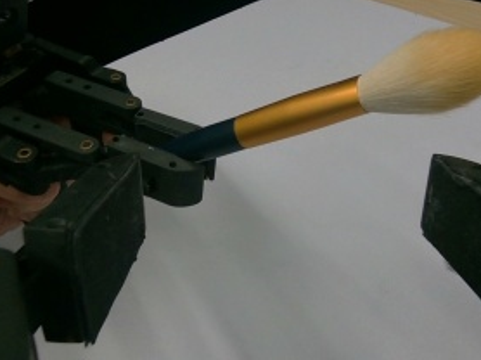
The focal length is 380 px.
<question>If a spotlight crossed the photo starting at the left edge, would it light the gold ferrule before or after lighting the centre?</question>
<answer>after</answer>
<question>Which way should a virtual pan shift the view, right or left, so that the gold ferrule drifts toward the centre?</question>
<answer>right</answer>
